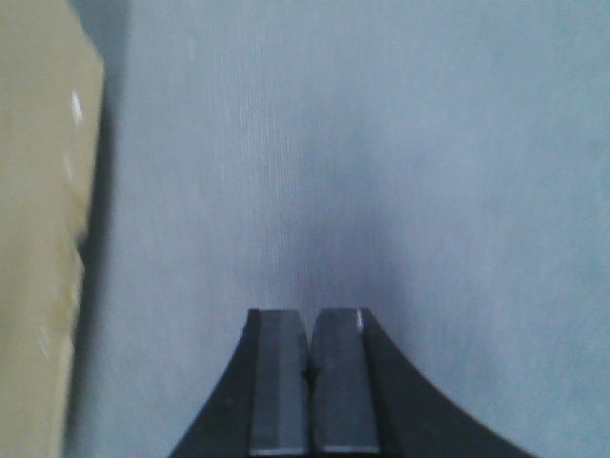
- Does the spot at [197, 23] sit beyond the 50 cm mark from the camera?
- no
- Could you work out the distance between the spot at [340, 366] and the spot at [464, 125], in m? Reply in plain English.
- Straight-line distance, the spot at [340, 366] to the spot at [464, 125]: 0.300 m.
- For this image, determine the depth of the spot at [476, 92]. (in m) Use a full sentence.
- The estimated depth of the spot at [476, 92] from the camera is 0.361 m.
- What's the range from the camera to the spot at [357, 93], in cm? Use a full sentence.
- Seen from the camera, the spot at [357, 93] lies at a depth of 36.5 cm.
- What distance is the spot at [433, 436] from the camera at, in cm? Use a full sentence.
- Relative to the camera, the spot at [433, 436] sits at a depth of 6.8 cm.
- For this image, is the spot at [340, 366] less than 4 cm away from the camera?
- no
